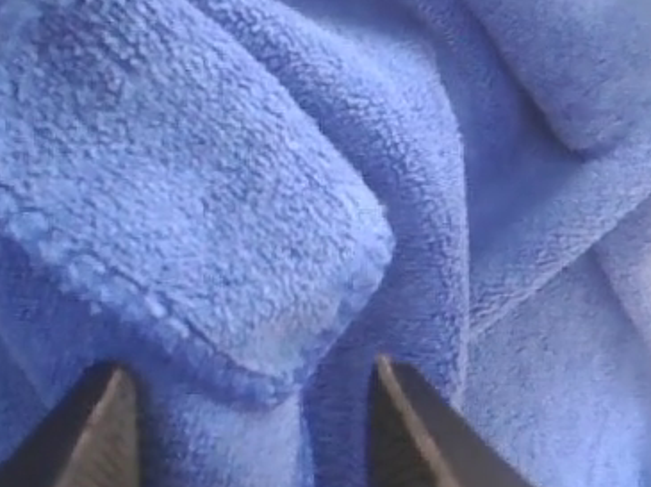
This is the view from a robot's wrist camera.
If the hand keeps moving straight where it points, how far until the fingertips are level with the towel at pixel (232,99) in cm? 1.5 centimetres
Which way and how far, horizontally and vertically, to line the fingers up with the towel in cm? left by 0.3 centimetres, up by 4.2 centimetres
